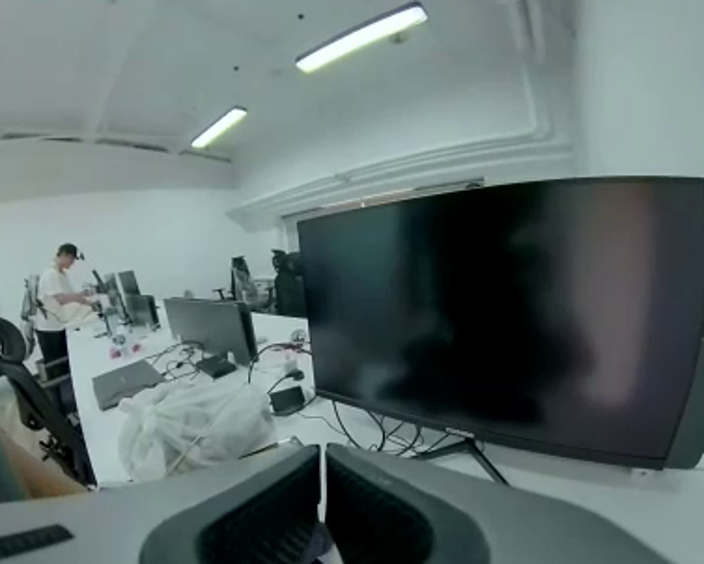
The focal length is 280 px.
What's the depth of point (152, 118) in this frame, in metres? Reply in plain English. Answer: 2.93 meters or so.
Please identify which of point (310, 135) and point (256, 70) is nearest the camera. Reply in plain English. Answer: The nearer one is point (256, 70).
Quick sanity check: the large dark curved monitor at (514, 309) more than 0.1 meters out from the camera? Answer: yes
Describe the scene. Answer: This is a white-walled office with long white desks holding monitors, tangled cables and a whitish bag. A person in a cap and light top stands at a desk in the background. Dark office chairs are around the desks, and the gripper's dark jaws show at the bottom.
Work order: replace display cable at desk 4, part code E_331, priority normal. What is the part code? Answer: E_331
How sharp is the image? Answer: It is rather soft, with little fine detail and wide-angle distortion.
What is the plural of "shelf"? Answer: Shelves
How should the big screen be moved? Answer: Unplug it and hold it by the frame, not the panel
